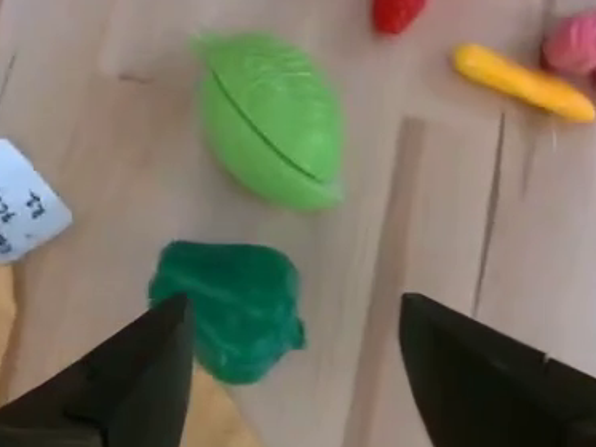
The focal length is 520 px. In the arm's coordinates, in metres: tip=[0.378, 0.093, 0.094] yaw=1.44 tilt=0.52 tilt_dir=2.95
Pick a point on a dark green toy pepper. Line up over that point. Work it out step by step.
Dark green toy pepper: pixel (237, 278)
Spot straight below the gripper: (287, 313)
Gap right in the picture ≈ -0.016 m
Gap up in the picture ≈ 0.011 m
Picture right, in the arm's axes = (cos(yaw), sin(yaw)) = (cos(1.44), sin(1.44)) = (0.130, 0.991)
Picture up, in the arm's axes = (-sin(yaw), cos(yaw)) = (-0.991, 0.130)
Move = gap right × picture right + gap up × picture up = -0.016 × (0.130, 0.991) + 0.011 × (-0.991, 0.130) = (-0.013, -0.014) m
New position = tip + move = (0.378, 0.093) + (-0.013, -0.014) = (0.365, 0.079) m
Distance to move = √((-0.013)² + (-0.014)²) = 0.019 m
Lined up before moving (within 0.02 m)? 0.019 < 0.02, so yes
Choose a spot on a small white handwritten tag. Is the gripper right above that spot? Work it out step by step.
Small white handwritten tag: pixel (10, 209)
Spot straight below the gripper: (287, 313)
Gap right in the picture ≈ -0.106 m
Gap up in the picture ≈ 0.040 m
Picture right, in the arm's axes = (cos(yaw), sin(yaw)) = (cos(1.44), sin(1.44)) = (0.130, 0.991)
Picture up, in the arm's axes = (-sin(yaw), cos(yaw)) = (-0.991, 0.130)
Move = gap right × picture right + gap up × picture up = -0.106 × (0.130, 0.991) + 0.040 × (-0.991, 0.130) = (-0.053, -0.100) m
New position = tip + move = (0.378, 0.093) + (-0.053, -0.100) = (0.325, -0.007) m
Distance to move = √((-0.053)² + (-0.100)²) = 0.113 m
Lined up (within 0.02 m)? 0.113 ≥ 0.02, so no
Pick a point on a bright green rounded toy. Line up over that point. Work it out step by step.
Bright green rounded toy: pixel (272, 110)
Spot straight below the gripper: (287, 313)
Gap right in the picture ≈ -0.005 m
Gap up in the picture ≈ 0.065 m
Picture right, in the arm's axes = (cos(yaw), sin(yaw)) = (cos(1.44), sin(1.44)) = (0.130, 0.991)
Picture up, in the arm's axes = (-sin(yaw), cos(yaw)) = (-0.991, 0.130)
Move = gap right × picture right + gap up × picture up = -0.005 × (0.130, 0.991) + 0.065 × (-0.991, 0.130) = (-0.065, 0.003) m
New position = tip + move = (0.378, 0.093) + (-0.065, 0.003) = (0.313, 0.096) m
Distance to move = √((-0.065)² + 0.003²) = 0.065 m
Lined up before moving (within 0.02 m)? 0.065 ≥ 0.02, so no
